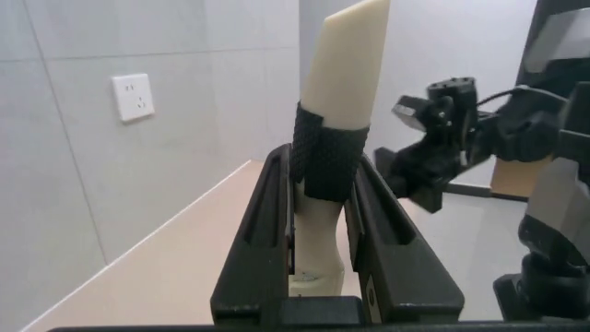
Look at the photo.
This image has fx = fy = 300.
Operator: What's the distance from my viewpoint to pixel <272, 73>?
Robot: ~133.6 centimetres
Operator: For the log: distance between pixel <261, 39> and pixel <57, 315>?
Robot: ~104.6 centimetres
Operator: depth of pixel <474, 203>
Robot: ~260.9 centimetres
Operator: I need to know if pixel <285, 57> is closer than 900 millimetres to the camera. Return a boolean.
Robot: false
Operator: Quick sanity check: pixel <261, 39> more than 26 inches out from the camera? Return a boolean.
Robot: true
